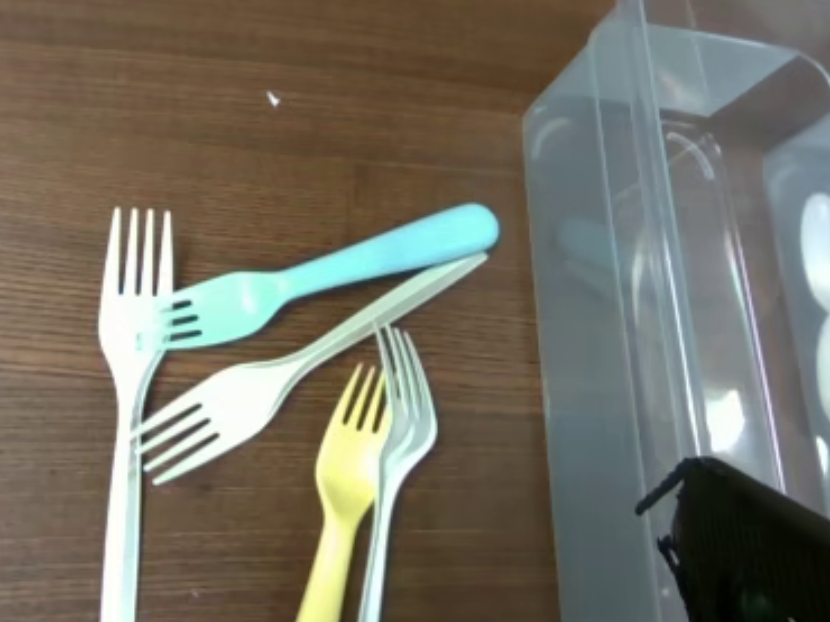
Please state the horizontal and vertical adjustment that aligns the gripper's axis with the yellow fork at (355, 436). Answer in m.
0.011 m right; 0.119 m down
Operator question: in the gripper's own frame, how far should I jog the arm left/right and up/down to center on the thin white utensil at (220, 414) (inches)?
1.6 in left; 4.2 in down
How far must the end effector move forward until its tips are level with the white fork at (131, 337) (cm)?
15.5 cm
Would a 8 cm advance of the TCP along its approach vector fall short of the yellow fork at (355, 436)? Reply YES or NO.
YES
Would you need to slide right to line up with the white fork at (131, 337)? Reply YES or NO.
NO
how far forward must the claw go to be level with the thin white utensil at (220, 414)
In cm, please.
14.2 cm
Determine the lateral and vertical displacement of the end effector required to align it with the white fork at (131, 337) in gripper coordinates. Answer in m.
0.073 m left; 0.081 m down
